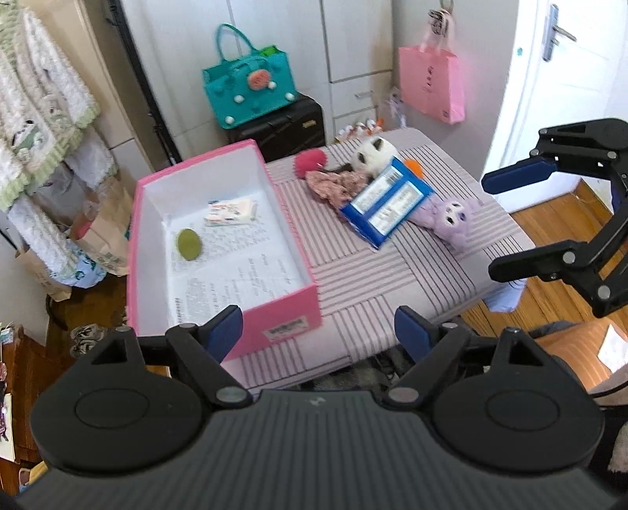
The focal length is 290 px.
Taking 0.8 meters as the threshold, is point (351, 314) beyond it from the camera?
No.

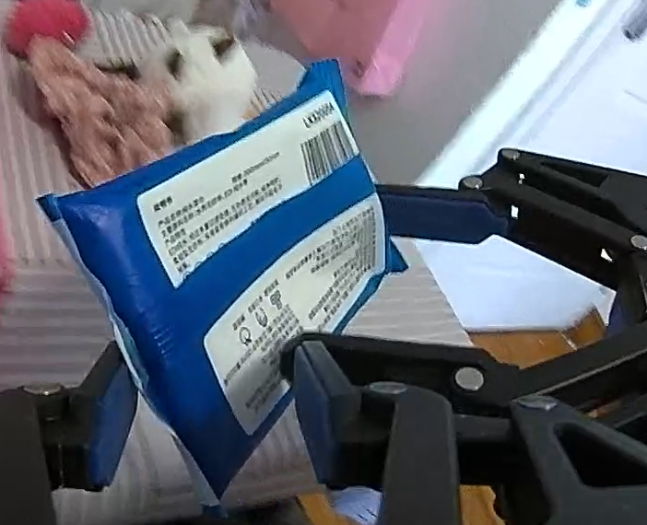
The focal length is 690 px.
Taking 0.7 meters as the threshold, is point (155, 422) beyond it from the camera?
No.

